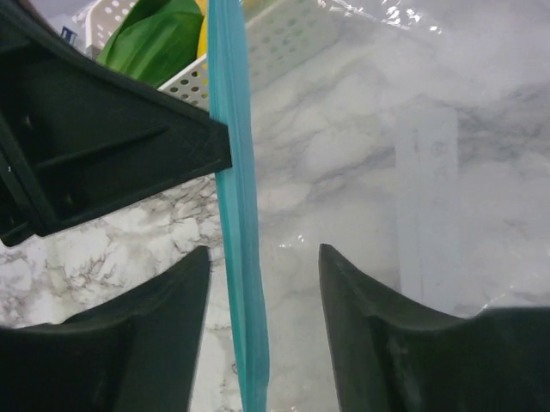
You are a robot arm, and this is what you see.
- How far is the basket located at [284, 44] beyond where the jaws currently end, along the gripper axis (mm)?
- 252 mm
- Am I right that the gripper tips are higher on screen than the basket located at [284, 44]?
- no
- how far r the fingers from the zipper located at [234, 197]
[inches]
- 1.1 in
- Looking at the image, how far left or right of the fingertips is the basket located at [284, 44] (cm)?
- right: 1.5 cm
